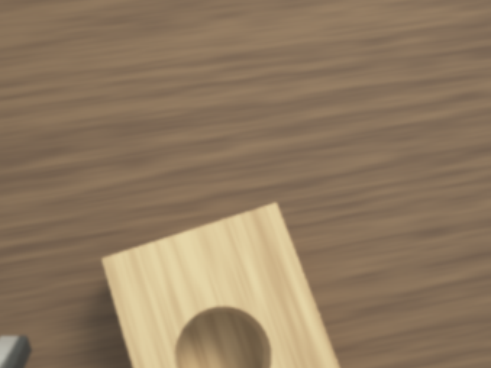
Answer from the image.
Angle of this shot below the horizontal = 70 degrees
